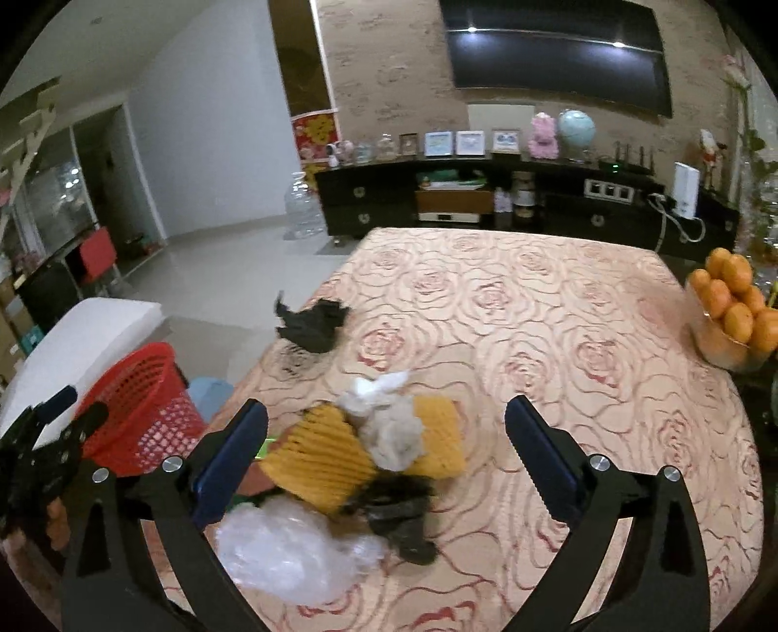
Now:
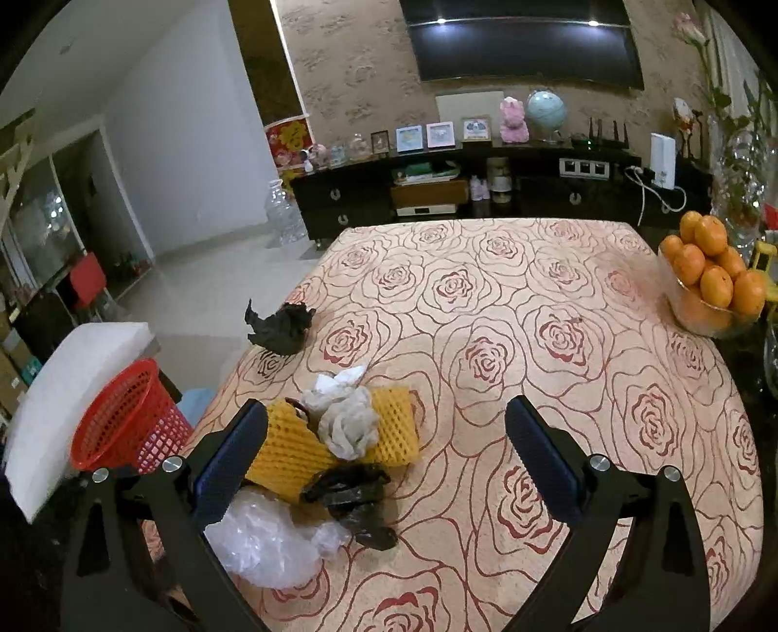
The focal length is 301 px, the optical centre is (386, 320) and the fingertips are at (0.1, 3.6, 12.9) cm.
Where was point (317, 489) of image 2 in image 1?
[360, 501]
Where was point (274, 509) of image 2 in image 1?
[313, 522]
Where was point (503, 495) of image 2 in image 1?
[542, 510]
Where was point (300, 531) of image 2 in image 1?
[336, 545]
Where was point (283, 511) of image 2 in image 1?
[320, 524]
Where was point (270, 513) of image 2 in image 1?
[310, 527]
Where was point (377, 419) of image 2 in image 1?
[423, 430]
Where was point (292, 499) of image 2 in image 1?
[331, 511]
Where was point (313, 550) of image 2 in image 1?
[349, 564]
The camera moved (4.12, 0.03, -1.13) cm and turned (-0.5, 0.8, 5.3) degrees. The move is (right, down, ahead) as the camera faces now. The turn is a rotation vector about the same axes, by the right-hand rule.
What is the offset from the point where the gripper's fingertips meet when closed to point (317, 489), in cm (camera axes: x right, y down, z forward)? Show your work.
Same point in image 1: (360, 501)
Lens distortion: too large to triangulate
Depth ≈ 18.7 cm
Right of the camera ≈ -4.9 cm
Down from the camera ≈ 12.1 cm
Offset = (right, down, depth) - fingertips = (-4.9, 12.1, 18.7) - (0.1, 3.6, 12.9) = (-5.0, 8.5, 5.8) cm
Between the fingers? no
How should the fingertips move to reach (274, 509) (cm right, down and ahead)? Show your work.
Same point in image 1: (313, 522)
Lens distortion: too large to triangulate
Depth ≈ 17.1 cm
Right of the camera ≈ -8.0 cm
Down from the camera ≈ 13.4 cm
Offset = (right, down, depth) - fingertips = (-8.0, 13.4, 17.1) - (0.1, 3.6, 12.9) = (-8.1, 9.8, 4.2) cm
Between the fingers? no
